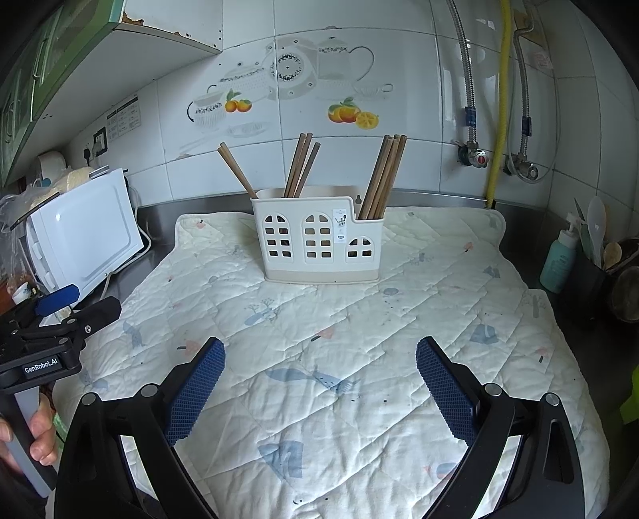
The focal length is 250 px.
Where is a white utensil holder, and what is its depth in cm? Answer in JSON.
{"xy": [314, 240], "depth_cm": 35.9}
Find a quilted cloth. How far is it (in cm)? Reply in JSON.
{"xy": [320, 418], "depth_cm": 20.4}
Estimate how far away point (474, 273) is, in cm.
38.7
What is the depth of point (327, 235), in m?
0.35
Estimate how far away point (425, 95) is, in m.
0.36
